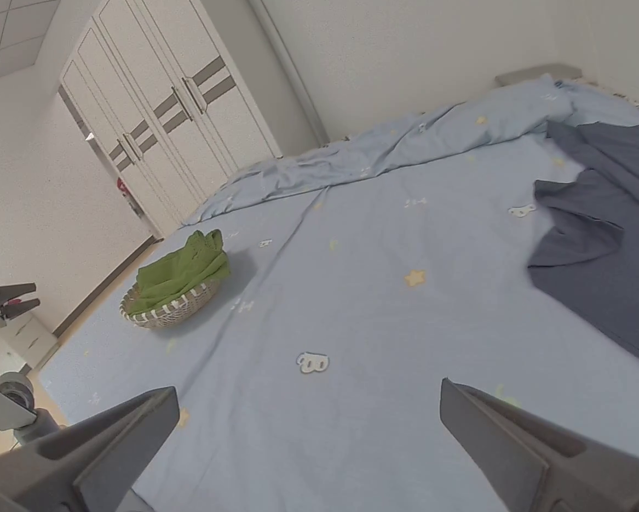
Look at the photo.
**How far is the point at [470, 35] from the point at [197, 313], in cm? Roughly is fine. Format: JSON**
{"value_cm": 183}

**how far is the point at [95, 28] from the point at [280, 312] in real life
(Unit: cm) Roughly is fine. Format: JSON**
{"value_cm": 227}

**hey which is further back, the point at [200, 312] or the point at [63, 317]
Format: JSON**
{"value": "point at [63, 317]"}

**Find which of the point at [470, 35] and the point at [197, 313] lies farther from the camera. Format: JSON**
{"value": "point at [470, 35]"}

**How far back from the lens is the point at [95, 28], in cm? Roughly is fine. Format: JSON**
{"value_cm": 123}

**How far back from the lens is the point at [280, 312], in cm? Roughly is fine. Format: JSON**
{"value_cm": 49}

**Find the depth of the point at [363, 279]. (Unit: cm) Roughly is fine. Format: JSON**
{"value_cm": 48}

